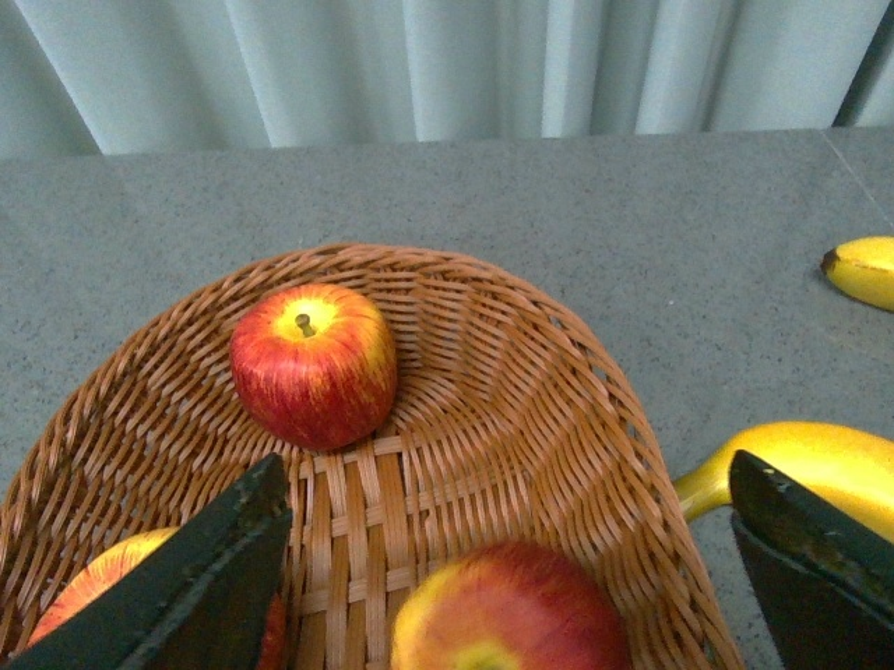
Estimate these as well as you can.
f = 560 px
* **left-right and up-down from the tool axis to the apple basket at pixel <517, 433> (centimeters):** 2.4 to the right, 9.6 down
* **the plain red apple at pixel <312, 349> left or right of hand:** left
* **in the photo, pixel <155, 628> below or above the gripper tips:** below
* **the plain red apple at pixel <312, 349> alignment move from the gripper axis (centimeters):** 6.2 to the left, 4.4 down
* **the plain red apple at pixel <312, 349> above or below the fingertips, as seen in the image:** above
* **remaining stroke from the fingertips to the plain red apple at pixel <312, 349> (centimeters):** 11.4
